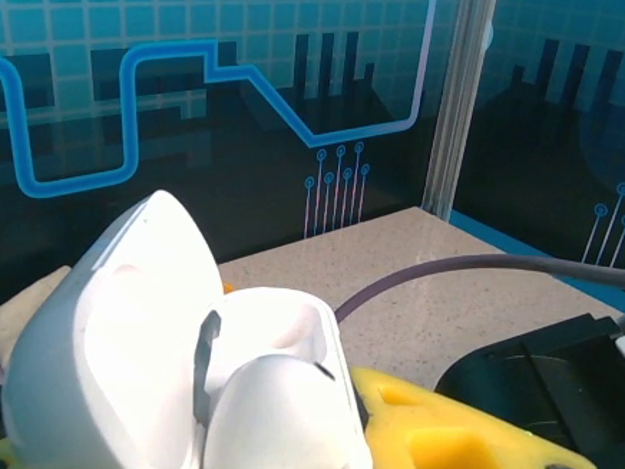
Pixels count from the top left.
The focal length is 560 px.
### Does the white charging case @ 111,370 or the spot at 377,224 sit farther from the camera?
The spot at 377,224 is farther.

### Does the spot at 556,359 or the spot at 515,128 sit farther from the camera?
The spot at 515,128 is farther.

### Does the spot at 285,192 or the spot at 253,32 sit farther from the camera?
The spot at 285,192 is farther.

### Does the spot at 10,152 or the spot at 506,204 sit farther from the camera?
The spot at 506,204 is farther.

